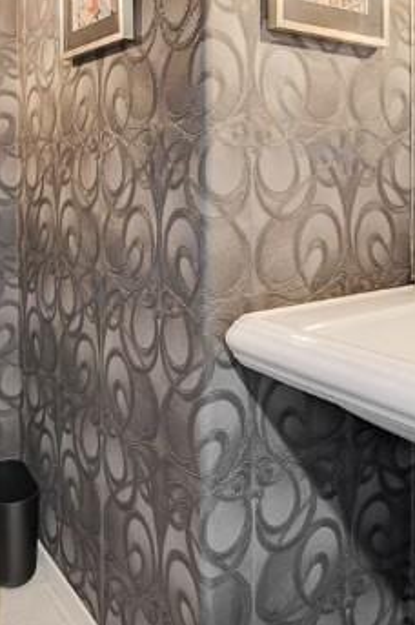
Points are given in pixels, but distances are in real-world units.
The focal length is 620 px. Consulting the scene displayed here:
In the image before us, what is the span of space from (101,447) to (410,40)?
1265mm

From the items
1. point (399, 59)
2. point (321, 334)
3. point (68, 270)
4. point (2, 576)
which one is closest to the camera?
point (321, 334)

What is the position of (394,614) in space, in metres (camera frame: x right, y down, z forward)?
(0.46, 0.71, 1.77)

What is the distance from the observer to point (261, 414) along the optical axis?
1.36 meters

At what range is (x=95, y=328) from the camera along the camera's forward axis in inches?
65.1

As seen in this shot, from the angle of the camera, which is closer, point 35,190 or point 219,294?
point 219,294

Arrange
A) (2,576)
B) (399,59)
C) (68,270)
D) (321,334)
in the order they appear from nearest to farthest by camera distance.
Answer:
(321,334), (399,59), (68,270), (2,576)

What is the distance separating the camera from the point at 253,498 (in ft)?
4.53

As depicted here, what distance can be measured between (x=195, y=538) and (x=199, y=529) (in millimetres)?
25

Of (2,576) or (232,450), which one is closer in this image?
(232,450)

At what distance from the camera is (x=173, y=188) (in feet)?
4.07

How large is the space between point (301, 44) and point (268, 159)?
0.86 ft

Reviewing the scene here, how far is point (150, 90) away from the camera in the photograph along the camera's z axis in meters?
1.28

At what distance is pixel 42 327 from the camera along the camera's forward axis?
2.00 metres

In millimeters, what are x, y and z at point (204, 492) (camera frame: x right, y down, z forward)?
(-7, 323, 1309)

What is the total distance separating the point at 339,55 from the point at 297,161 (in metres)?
0.27

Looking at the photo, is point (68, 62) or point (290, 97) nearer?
point (290, 97)

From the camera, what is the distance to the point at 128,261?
1455mm

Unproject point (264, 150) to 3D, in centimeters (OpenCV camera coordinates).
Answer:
(11, -33, 121)

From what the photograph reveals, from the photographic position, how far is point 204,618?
53.9 inches

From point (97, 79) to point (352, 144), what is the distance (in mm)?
660

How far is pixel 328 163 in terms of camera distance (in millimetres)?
1311

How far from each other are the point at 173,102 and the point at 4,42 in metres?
1.07
